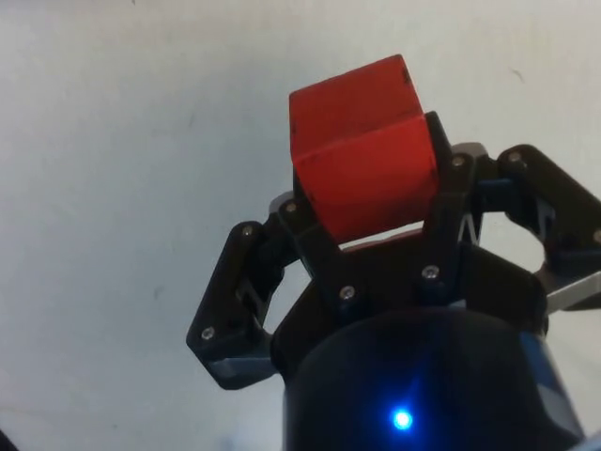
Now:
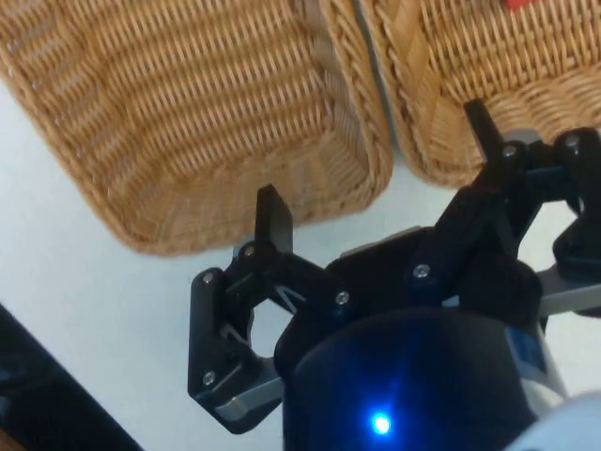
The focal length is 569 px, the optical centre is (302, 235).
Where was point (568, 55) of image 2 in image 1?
out of view
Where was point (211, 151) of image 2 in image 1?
out of view
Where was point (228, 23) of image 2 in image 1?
out of view
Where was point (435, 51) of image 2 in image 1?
out of view
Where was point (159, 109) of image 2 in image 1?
out of view
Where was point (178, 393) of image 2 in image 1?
out of view
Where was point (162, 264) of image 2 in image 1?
out of view
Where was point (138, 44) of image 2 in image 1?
out of view
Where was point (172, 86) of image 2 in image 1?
out of view
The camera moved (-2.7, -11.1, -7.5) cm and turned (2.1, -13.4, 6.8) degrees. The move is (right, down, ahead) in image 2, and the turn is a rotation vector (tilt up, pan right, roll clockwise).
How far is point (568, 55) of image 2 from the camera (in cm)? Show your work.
In image 1: out of view, so can't triangulate
Estimated depth ~ 34.9 cm
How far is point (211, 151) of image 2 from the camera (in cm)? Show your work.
In image 1: out of view, so can't triangulate
Estimated depth ~ 40.8 cm
